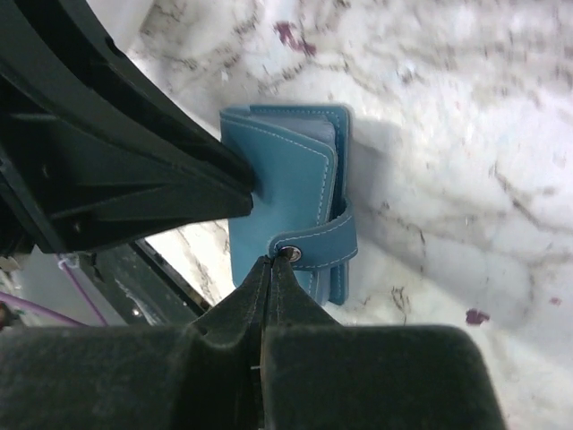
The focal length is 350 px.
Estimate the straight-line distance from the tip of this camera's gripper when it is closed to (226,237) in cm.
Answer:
9.9

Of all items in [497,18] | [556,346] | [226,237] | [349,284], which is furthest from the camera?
[226,237]

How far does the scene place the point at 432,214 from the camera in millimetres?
145

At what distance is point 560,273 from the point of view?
123mm

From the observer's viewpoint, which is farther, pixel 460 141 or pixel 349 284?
pixel 349 284

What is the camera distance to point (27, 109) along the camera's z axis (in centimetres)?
10.5

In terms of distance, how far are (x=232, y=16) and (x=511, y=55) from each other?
12.8 centimetres

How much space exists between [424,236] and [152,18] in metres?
0.202

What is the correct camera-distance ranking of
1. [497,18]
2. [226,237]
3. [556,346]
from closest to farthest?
[497,18] → [556,346] → [226,237]

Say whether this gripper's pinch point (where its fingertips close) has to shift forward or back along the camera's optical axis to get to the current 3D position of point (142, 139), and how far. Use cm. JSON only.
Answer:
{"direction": "back", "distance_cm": 2.5}

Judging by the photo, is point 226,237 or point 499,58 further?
point 226,237

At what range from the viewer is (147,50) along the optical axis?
8.88 inches

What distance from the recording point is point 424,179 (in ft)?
0.467

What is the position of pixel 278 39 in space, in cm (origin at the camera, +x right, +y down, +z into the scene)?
(-0.5, -8.3, 16.3)

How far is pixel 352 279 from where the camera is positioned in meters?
0.184

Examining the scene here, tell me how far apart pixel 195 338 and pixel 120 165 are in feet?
0.356

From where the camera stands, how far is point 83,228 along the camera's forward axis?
14.5cm

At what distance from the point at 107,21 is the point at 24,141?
0.287 ft

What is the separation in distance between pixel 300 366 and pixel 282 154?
129 millimetres

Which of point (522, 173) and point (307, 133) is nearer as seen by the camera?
point (522, 173)

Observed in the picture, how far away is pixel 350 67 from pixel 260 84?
0.051 m

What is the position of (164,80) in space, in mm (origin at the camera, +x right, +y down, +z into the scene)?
(-81, -88, 225)

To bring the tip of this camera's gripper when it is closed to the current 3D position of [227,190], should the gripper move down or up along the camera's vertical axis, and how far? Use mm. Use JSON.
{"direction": "up", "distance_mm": 31}

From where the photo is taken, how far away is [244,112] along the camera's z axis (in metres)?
0.175

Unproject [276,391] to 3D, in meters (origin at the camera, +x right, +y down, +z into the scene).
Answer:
(-0.001, 0.015, 0.030)

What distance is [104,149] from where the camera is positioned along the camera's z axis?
122 mm

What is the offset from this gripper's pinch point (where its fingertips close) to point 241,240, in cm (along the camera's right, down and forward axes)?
(-2.1, -0.7, 4.7)
